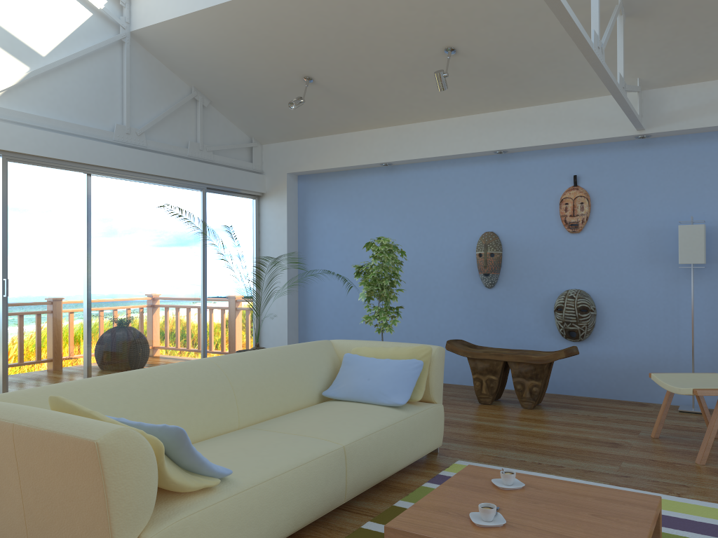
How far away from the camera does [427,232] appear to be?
621cm

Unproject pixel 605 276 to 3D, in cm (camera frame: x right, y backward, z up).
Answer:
(212, -534, -6)

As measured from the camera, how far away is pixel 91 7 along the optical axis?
526 cm

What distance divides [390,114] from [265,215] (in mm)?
1934

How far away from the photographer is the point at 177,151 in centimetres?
600

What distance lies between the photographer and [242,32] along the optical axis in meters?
5.25

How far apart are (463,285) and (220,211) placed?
8.72 ft

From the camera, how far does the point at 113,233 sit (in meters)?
5.40

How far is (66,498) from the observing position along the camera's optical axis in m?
1.85

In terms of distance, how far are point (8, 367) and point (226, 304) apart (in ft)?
7.85

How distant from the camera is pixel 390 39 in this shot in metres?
5.00

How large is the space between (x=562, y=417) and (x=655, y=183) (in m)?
2.10

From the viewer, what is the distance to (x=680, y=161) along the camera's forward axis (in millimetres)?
5045

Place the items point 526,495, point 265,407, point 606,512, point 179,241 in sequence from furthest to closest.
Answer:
point 179,241
point 265,407
point 526,495
point 606,512

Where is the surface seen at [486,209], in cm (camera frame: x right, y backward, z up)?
(121, -589, 56)

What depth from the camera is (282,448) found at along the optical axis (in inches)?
102

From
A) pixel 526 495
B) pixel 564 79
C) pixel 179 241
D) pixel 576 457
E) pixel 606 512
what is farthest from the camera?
pixel 179 241

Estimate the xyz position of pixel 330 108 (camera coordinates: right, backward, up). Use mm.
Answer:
(-278, -6094, 1577)

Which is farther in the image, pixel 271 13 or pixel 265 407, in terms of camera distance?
pixel 271 13

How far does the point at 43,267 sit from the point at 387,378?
3.01m

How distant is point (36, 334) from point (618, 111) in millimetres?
4968

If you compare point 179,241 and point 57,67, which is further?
point 179,241

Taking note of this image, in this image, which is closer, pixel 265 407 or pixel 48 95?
pixel 265 407
